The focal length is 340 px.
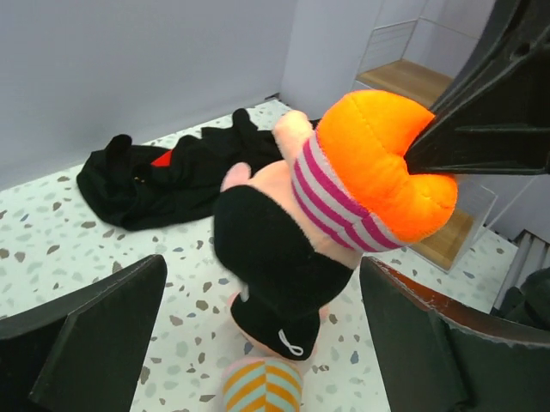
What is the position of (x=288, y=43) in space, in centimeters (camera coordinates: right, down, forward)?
(2.1, -45.4, 91.3)

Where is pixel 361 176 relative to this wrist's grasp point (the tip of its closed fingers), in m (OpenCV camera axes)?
(0.048, -0.040, 0.017)

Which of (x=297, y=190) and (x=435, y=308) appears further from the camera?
(x=297, y=190)

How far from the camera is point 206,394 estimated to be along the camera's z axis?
391mm

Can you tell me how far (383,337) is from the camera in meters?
0.116

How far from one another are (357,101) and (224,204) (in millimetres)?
105

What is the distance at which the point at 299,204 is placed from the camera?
195mm

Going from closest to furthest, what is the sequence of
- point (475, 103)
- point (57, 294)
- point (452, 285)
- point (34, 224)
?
1. point (475, 103)
2. point (57, 294)
3. point (34, 224)
4. point (452, 285)

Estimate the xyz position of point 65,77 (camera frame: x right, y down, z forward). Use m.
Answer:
(-0.356, -0.218, 0.549)

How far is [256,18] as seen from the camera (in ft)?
2.565

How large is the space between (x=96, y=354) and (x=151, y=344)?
0.371 meters

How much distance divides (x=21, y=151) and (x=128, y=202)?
214 millimetres

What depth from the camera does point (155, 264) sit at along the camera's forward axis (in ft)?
0.443

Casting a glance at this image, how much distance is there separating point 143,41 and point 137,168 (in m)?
0.241

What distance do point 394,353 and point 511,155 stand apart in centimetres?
14.4

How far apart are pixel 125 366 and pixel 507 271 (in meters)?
0.719

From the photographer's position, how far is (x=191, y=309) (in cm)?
46.4

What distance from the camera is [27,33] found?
48.2 cm

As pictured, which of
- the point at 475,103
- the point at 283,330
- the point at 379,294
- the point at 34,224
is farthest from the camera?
the point at 34,224

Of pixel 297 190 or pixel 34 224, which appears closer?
pixel 297 190

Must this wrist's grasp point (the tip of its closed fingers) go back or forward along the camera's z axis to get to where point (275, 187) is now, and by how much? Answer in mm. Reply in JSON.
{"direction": "forward", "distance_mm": 60}

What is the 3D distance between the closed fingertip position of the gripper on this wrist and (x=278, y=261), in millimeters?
59

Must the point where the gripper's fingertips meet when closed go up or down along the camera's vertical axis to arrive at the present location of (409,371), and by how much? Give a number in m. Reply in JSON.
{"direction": "down", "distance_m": 0.022}

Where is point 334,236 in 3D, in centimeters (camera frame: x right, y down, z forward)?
(3.1, 1.6, 19.0)

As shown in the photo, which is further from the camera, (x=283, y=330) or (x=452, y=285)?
(x=452, y=285)

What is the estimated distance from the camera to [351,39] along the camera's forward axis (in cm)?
80.1

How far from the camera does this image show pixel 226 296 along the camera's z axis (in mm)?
488
